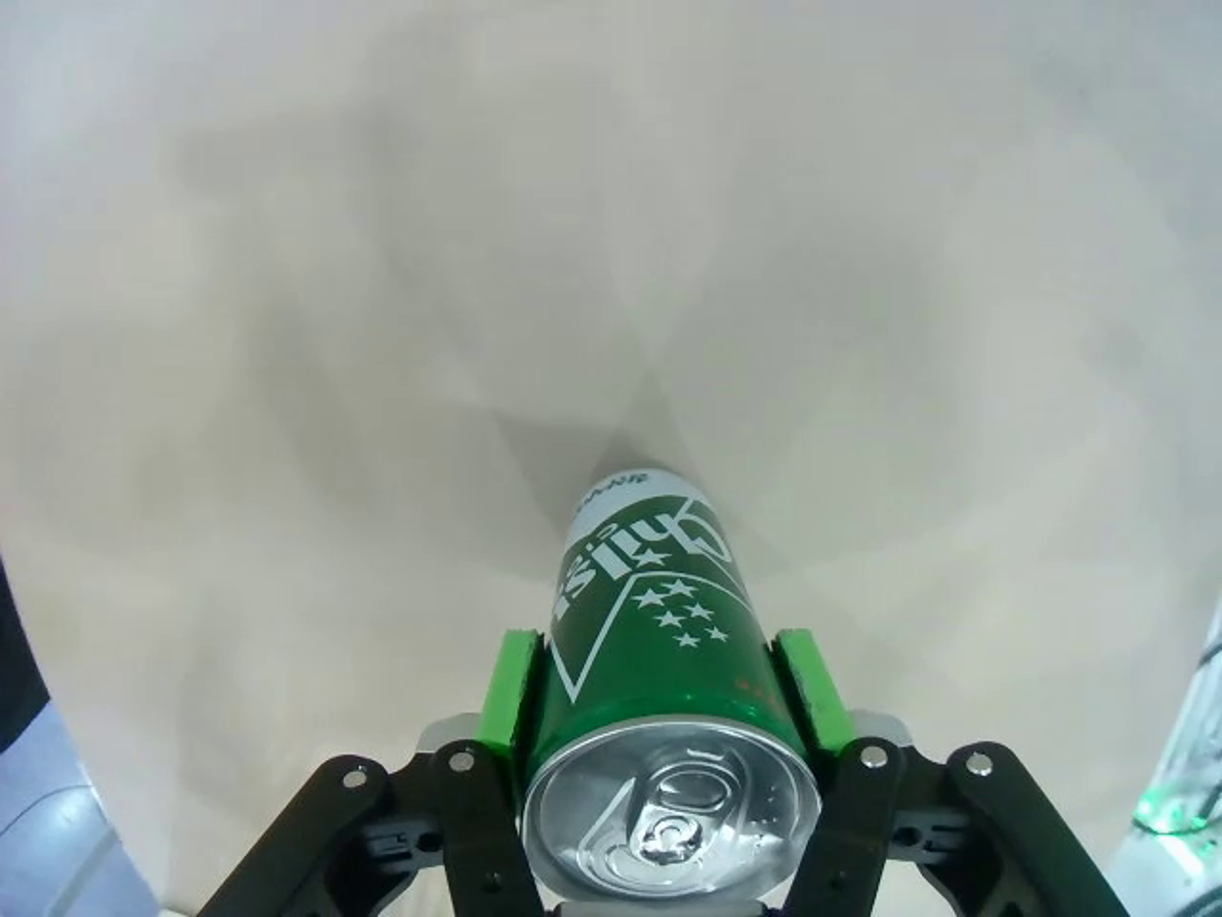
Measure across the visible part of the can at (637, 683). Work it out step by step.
True span: about 4.2 cm
Endpoints: (543, 681), (780, 688)
Span in pixels = sqrt((780 - 543)^2 + (688 - 681)^2) = 237 px
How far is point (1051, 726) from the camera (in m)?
0.260
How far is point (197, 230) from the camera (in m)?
0.204
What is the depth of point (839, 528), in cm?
23.2
